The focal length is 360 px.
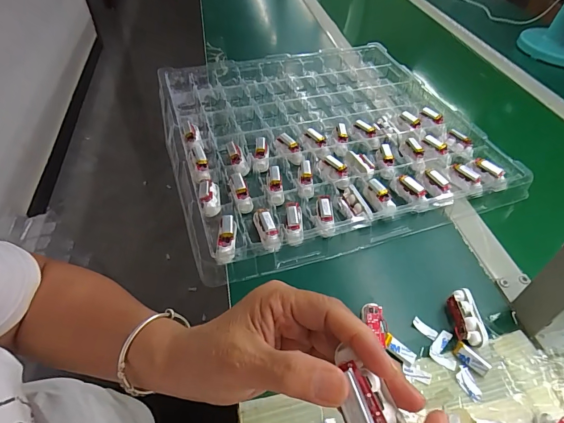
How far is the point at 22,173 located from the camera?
139.8cm

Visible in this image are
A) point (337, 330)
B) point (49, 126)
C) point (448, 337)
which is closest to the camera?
point (337, 330)

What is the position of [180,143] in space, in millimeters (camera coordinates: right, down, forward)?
(-145, -97, 518)

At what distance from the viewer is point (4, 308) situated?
0.280 metres

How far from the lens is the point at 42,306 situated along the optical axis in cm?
29.8

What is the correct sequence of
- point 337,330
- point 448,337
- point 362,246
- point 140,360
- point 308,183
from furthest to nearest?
point 308,183
point 362,246
point 448,337
point 140,360
point 337,330

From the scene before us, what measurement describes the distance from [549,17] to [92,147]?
1.807 m

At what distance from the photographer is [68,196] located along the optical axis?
154.9 centimetres

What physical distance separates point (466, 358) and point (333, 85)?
541 millimetres

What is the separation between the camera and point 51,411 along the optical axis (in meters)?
0.357

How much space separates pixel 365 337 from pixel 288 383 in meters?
0.045

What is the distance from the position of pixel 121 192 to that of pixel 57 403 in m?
1.298

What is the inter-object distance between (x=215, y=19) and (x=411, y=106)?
832 mm

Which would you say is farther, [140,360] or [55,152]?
[55,152]

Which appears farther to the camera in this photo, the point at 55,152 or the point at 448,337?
the point at 55,152

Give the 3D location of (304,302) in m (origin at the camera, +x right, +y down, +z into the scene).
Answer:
(0.013, 0.053, 0.205)

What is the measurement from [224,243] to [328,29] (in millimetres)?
909

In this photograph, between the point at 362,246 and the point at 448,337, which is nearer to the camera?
the point at 448,337

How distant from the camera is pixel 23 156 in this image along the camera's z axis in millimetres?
1415

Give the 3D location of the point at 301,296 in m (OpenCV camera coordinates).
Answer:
(0.012, 0.050, 0.208)

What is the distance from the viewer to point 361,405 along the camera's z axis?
169 mm

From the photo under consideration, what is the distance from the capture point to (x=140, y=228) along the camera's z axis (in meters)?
1.535

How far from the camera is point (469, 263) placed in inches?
16.81
